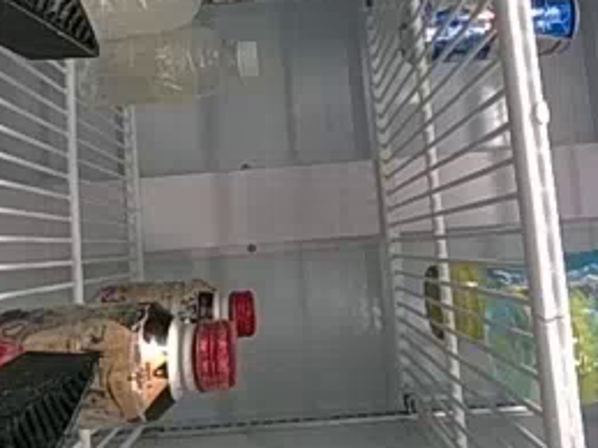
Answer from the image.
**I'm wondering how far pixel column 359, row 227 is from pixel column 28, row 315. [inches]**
14.2 inches

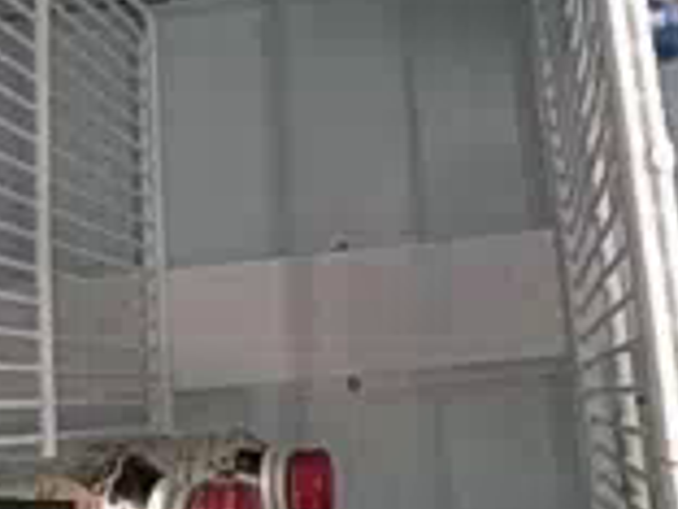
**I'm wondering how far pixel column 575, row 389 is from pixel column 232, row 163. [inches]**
11.3 inches

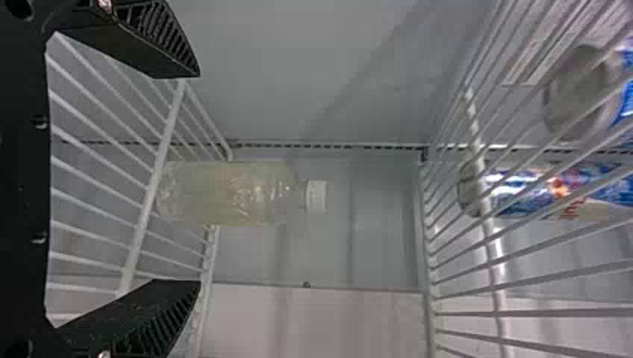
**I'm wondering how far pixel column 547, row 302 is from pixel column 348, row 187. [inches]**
11.0 inches

